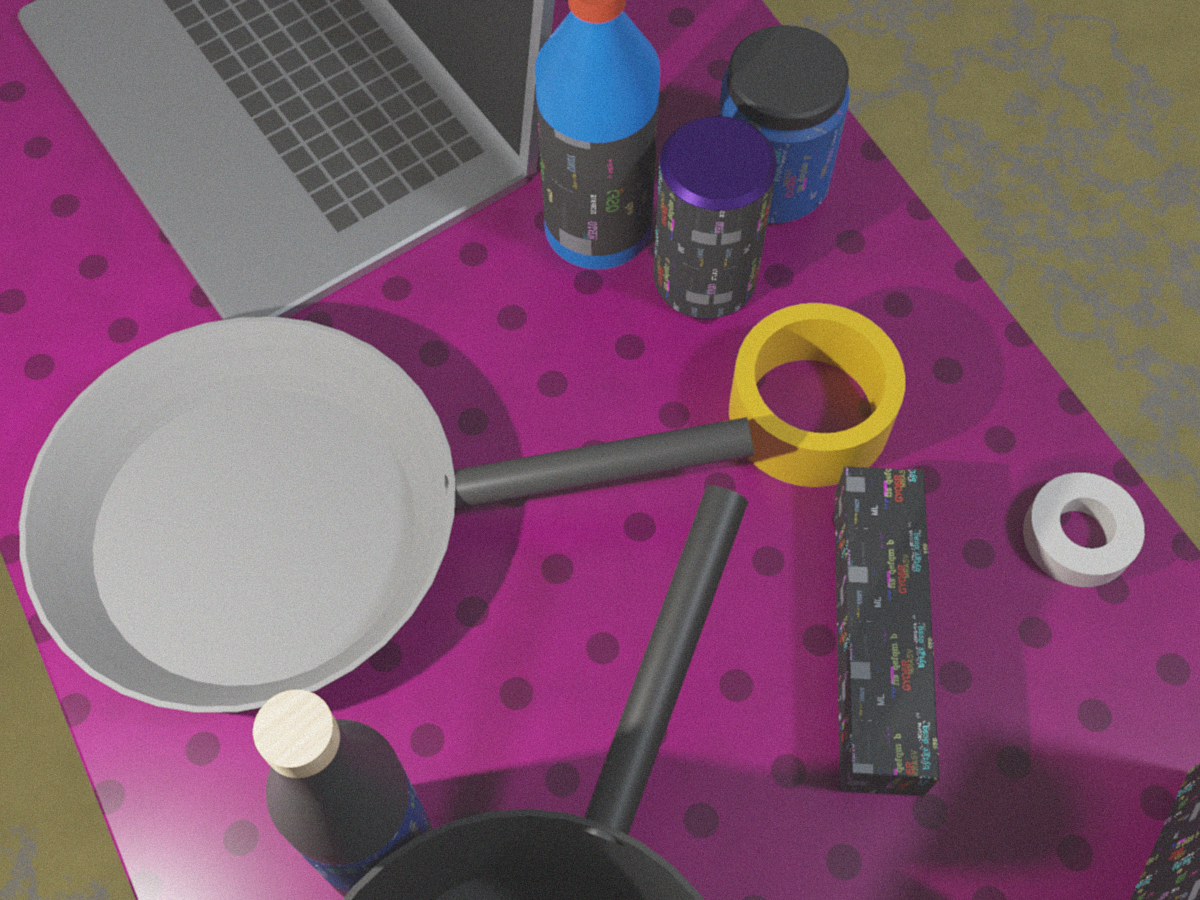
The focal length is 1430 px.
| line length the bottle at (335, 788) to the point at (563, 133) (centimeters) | 39 |
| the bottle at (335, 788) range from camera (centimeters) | 58 |
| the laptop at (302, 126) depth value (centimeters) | 95 |
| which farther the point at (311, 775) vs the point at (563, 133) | point at (563, 133) |
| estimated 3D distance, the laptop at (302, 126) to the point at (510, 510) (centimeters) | 31 |
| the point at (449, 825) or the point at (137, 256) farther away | point at (137, 256) |
